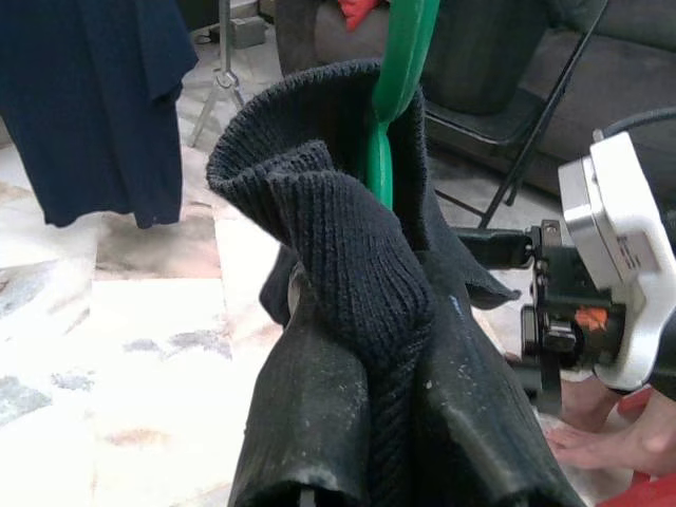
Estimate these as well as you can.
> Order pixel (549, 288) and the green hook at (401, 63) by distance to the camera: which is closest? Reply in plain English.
the green hook at (401, 63)
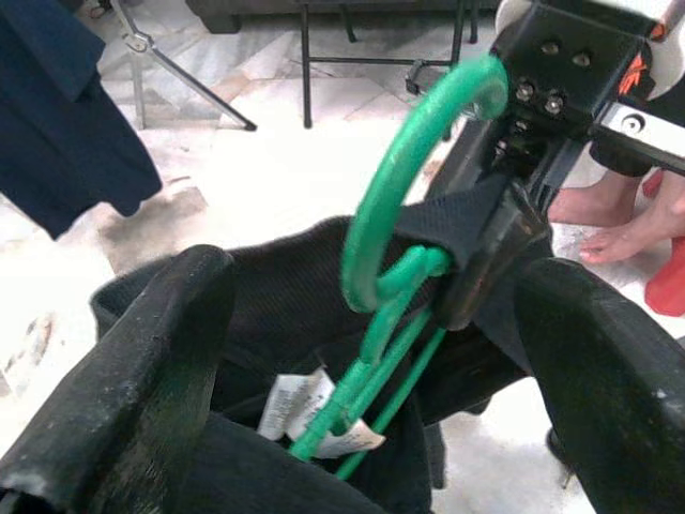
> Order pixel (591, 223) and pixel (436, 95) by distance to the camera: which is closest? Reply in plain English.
pixel (436, 95)
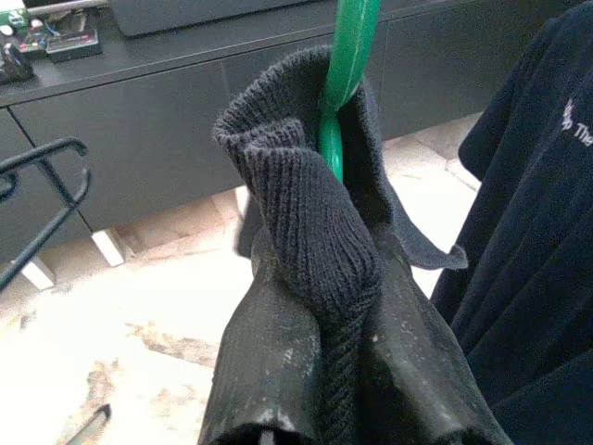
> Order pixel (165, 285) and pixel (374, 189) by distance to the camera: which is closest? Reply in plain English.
pixel (374, 189)
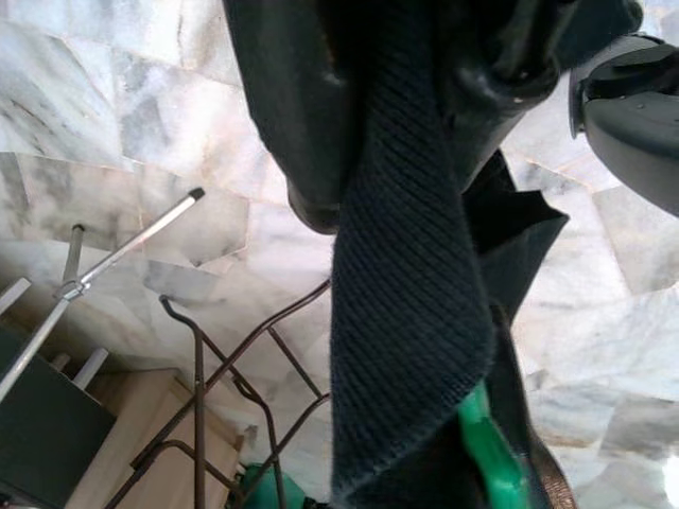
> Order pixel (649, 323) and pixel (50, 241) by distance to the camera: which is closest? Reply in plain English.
pixel (649, 323)
